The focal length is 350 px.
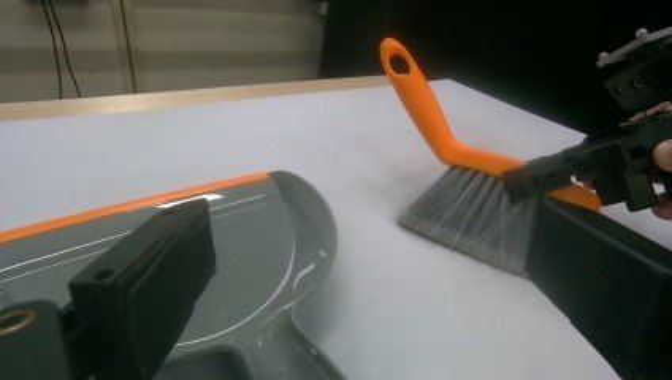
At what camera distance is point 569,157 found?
23.1 centimetres

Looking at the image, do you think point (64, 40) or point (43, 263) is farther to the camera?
point (64, 40)

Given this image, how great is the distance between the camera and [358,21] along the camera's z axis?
142.9 cm

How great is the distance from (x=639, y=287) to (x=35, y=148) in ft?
1.202

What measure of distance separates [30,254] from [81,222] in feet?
0.098

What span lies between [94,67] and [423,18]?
3.840ft

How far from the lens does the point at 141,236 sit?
70 mm

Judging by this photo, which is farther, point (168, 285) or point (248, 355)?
point (248, 355)

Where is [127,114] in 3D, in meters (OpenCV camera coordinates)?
(-0.210, -0.076, 0.345)

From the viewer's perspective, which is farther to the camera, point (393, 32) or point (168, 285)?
point (393, 32)

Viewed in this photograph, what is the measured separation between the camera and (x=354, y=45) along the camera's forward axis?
1481 mm

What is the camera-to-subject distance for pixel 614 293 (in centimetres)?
6.5

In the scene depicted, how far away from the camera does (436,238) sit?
10.41 inches

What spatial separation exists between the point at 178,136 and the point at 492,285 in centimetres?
29.7

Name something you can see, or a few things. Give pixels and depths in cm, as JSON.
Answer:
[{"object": "brush", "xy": [431, 119], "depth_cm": 26.1}, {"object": "dustpan", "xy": [262, 238], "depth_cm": 23.2}]

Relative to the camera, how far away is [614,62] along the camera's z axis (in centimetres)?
25.2

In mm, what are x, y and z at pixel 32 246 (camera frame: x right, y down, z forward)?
(-167, 31, 188)

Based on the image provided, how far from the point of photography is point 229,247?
0.719ft
